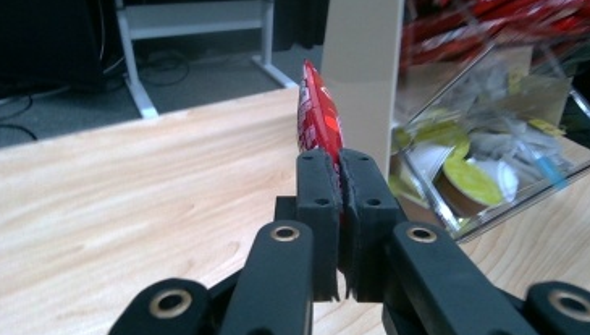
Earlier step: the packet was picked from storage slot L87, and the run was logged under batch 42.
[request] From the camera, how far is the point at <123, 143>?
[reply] About 40.7 centimetres
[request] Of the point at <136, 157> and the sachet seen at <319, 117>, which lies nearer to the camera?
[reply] The sachet seen at <319, 117>
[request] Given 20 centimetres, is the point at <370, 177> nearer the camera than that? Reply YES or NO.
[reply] YES
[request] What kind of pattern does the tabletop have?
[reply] Light wood grain
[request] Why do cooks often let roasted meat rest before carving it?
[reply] Resting helps the meat keep more of its juices when it is cut.
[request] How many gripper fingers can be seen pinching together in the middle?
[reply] There are two gripper fingers.
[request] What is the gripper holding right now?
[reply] A red packet
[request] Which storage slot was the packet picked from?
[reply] It was picked from storage slot L87.
